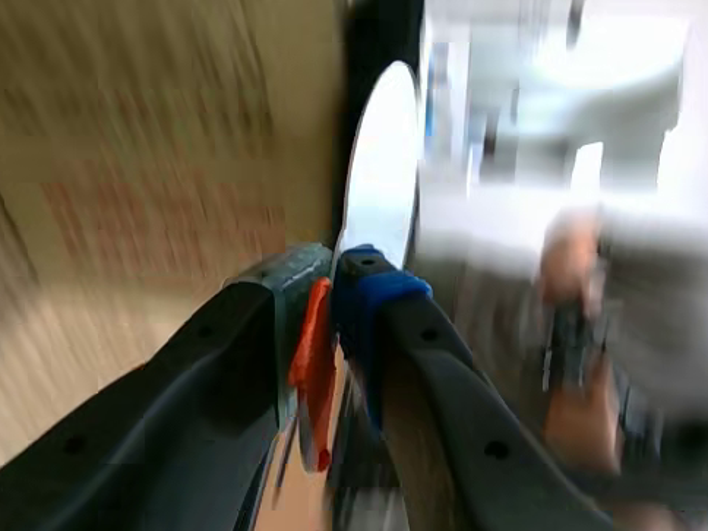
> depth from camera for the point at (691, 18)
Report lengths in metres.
2.135 m
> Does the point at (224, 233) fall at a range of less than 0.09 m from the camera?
no
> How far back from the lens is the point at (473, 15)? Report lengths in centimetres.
232.1 cm
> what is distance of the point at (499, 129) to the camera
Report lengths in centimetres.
240.8 cm
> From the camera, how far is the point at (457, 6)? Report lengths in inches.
91.6 in
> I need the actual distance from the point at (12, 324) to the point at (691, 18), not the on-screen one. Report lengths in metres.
2.618 m
